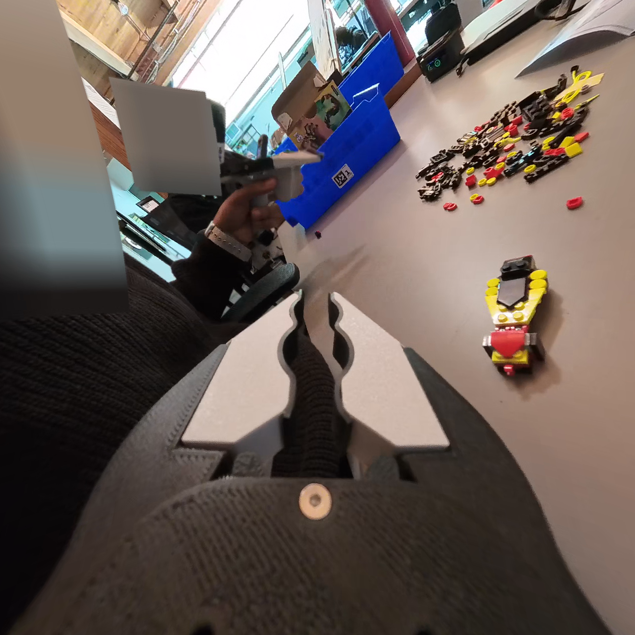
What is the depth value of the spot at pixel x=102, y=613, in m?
0.038 m
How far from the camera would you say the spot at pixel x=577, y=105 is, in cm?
24.1 cm
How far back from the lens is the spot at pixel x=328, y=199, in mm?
591 mm
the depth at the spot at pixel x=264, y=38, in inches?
183.7 in
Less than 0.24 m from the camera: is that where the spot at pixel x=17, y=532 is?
yes
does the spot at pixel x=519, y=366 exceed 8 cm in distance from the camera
yes
